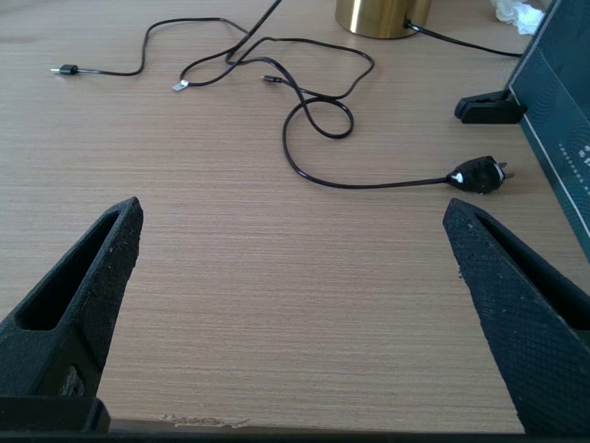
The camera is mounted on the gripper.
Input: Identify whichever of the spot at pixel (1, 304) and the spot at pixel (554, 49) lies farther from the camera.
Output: spot at pixel (554, 49)
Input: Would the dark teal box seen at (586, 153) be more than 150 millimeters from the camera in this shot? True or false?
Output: True.
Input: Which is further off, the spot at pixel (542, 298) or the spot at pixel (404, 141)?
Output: spot at pixel (404, 141)
